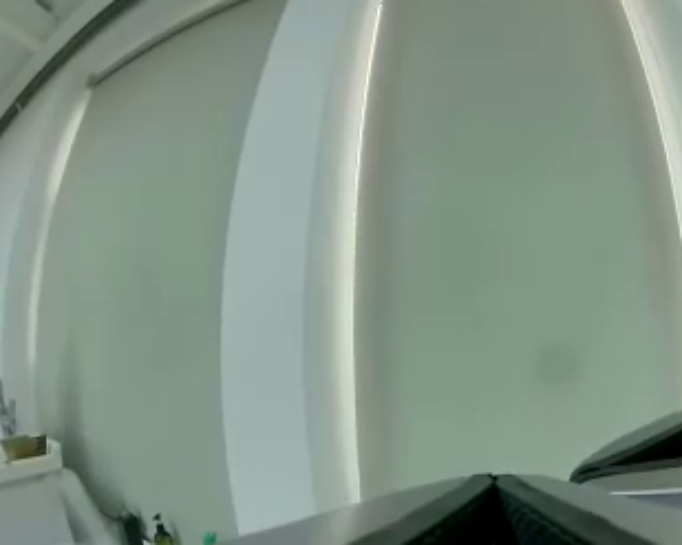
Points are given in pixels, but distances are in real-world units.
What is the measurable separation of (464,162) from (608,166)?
1.086ft

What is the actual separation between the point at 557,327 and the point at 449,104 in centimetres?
60.1

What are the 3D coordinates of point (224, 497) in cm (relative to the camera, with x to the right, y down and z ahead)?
(-35.7, 57.2, 82.8)

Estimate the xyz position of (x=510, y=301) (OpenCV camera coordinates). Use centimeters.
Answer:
(33.2, 5.3, 60.2)

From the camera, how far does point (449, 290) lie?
2.182ft

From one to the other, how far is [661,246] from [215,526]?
4.380 feet

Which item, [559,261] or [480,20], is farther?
[480,20]

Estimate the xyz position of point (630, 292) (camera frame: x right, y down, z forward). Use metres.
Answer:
(0.560, 0.026, 0.488)

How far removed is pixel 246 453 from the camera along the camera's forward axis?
0.617m

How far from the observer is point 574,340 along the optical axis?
525 millimetres

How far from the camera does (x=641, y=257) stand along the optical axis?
49.0 cm

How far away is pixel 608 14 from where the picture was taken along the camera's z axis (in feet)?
2.105

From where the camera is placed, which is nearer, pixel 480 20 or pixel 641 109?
pixel 641 109

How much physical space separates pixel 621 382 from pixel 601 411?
73 mm

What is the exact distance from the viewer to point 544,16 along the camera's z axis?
2.379 feet

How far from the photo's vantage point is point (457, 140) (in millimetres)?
736

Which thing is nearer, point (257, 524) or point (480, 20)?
point (257, 524)

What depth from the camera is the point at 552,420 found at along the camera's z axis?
1.680 ft

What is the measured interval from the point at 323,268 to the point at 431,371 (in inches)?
11.63

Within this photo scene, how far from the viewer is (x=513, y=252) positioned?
2.039ft

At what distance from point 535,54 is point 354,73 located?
0.475 metres
